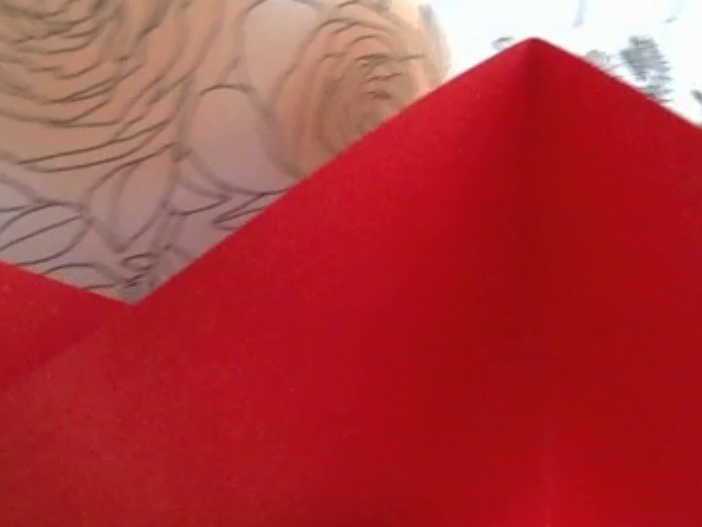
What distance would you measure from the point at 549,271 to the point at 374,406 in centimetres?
3.1

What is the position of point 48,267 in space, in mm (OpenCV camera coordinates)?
(-31, 0, 79)

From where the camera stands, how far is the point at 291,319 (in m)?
0.080

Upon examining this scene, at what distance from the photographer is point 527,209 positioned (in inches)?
3.98

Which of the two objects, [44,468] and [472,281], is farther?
[472,281]

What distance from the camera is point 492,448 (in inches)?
4.01

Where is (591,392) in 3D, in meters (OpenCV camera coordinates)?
(0.030, 0.016, 0.099)

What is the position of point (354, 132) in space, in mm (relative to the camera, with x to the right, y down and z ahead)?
(0, -17, 101)

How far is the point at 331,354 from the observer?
84 mm

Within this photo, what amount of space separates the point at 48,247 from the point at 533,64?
0.061m

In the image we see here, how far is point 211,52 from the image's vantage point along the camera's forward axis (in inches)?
3.38

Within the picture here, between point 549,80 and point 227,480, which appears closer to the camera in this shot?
point 227,480

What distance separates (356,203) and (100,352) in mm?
33

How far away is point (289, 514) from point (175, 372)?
0.82 inches

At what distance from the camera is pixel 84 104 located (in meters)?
0.078

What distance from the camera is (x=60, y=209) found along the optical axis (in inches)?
3.08

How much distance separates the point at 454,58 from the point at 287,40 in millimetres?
29

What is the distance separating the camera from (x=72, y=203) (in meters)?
0.079

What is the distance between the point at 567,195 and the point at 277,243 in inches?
1.52

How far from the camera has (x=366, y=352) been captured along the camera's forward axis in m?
0.087

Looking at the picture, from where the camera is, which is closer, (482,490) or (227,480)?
(227,480)
